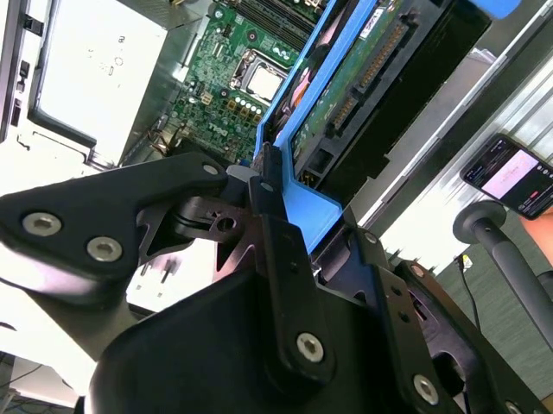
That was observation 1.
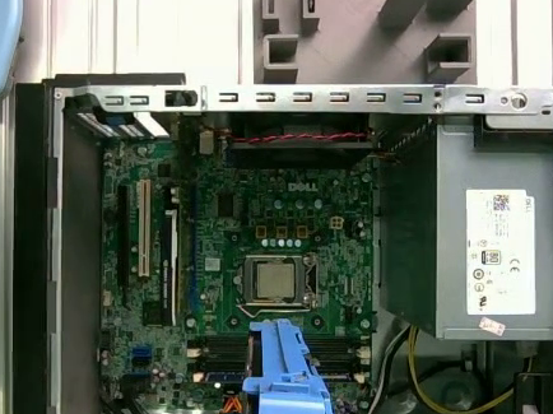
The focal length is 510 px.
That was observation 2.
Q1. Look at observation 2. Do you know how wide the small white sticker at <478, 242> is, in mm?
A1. Approx. 42 mm.

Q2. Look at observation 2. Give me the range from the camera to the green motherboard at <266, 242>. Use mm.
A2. Approx. 446 mm.

